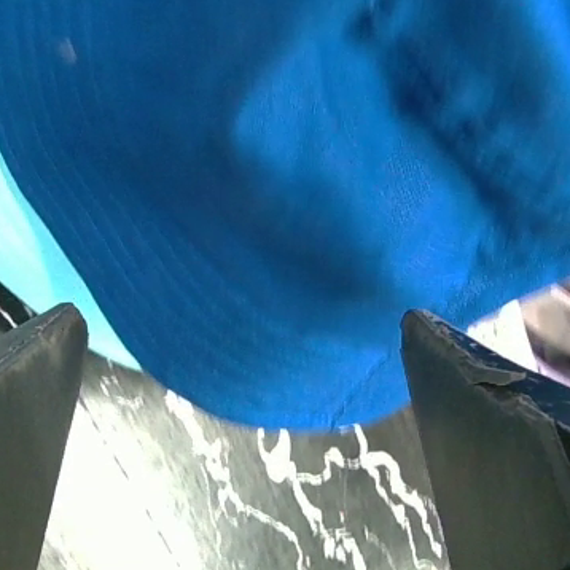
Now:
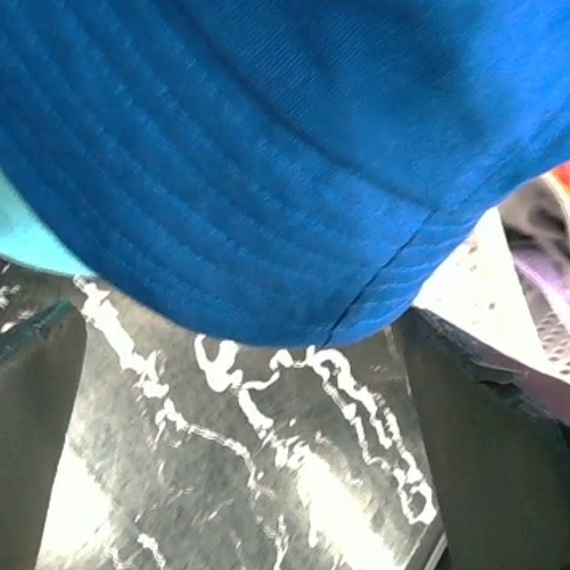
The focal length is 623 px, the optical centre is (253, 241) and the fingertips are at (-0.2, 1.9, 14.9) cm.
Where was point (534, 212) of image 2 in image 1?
out of view
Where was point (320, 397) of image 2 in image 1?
[371, 497]
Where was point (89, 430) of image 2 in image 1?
[162, 501]
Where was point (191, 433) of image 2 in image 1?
[249, 515]
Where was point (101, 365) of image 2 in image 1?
[177, 448]
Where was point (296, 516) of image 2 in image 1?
out of view
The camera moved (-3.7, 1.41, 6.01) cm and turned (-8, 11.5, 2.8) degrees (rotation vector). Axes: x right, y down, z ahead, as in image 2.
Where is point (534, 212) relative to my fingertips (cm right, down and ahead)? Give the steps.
Same point in image 1: out of view, so can't triangulate
Depth by eye ≈ 35.9 cm
Right of the camera = (x - centre x) * depth / focal length = (534 - 253) * 35.9 / 623 = 16.2 cm
Down from the camera = (y - centre y) * depth / focal length = (212 - 241) * 35.9 / 623 = -1.7 cm
Offset = (right, down, depth) - fingertips = (16.2, -1.7, 35.9) - (-0.2, 1.9, 14.9) = (16.4, -3.6, 21.0) cm
Is that point where the fingertips would close? no
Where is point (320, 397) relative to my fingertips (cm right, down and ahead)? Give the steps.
Same point in image 1: (371, 497)
Lens distortion: small
Corrected for the turn = (371, 497) rotated by (8, -11.5, -2.8) degrees = (252, 394)
Parallax in x = 252 - 320 = -68 px
Pixels from centre = 252 - 253 = -1 px
Depth = (focal length * move right - pixels from centre * move ahead) / parallax = (623 * (-3.7) - (-1) * 6.01) / (-68) = (-2305.1 - (-6.01)) / (-68) = -2299.09 / (-68) = 33.8 cm
Right of the camera = (x - centre x) * depth / focal length = (320 - 253) * 33.8 / 623 = 3.6 cm
Down from the camera = (y - centre y) * depth / focal length = (397 - 241) * 33.8 / 623 = 8.5 cm
Offset = (right, down, depth) - fingertips = (3.6, 8.5, 33.8) - (-0.2, 1.9, 14.9) = (3.8, 6.6, 18.9) cm
Is that point where the fingertips would close? no
